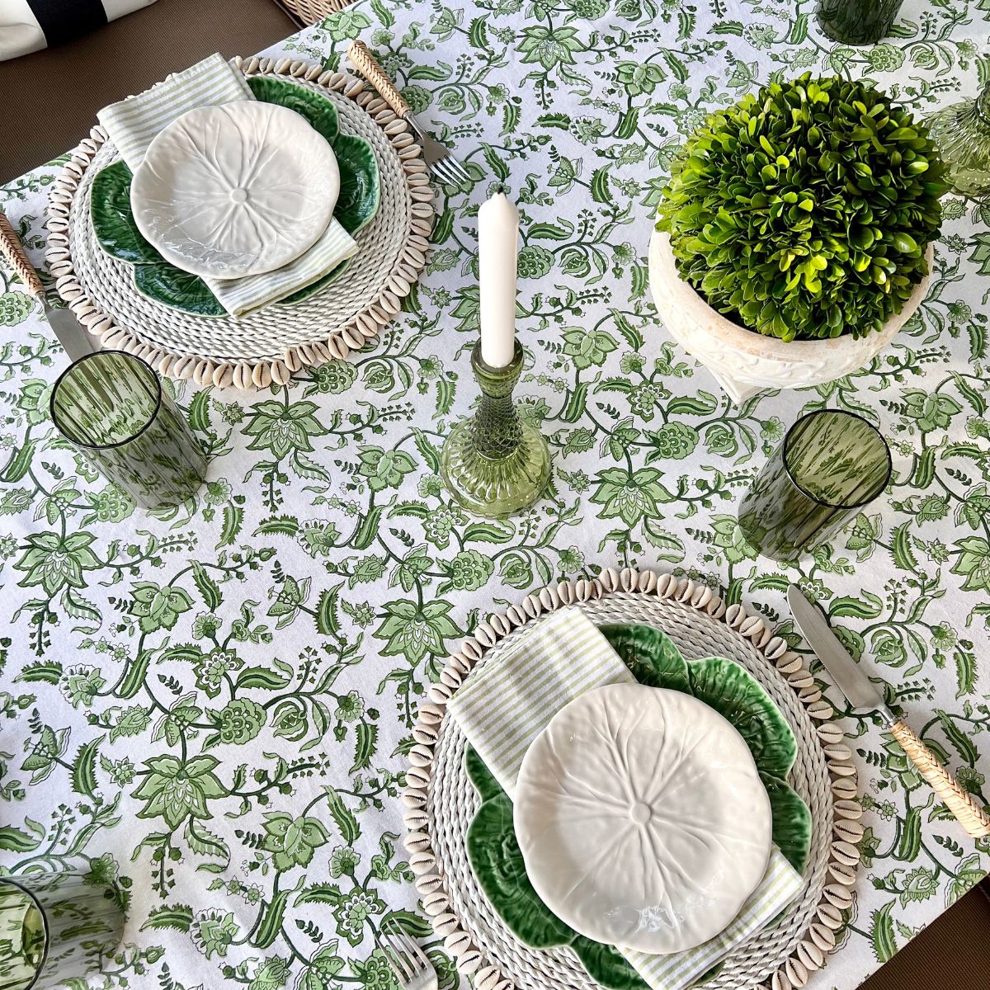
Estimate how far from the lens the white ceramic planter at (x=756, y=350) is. Roughly 107.4 cm.
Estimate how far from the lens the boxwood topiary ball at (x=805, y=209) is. Roughly 103.1 cm.
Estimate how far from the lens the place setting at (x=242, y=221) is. Roughly 122.5 cm.
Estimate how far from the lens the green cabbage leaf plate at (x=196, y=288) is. Roughly 120.9 cm.
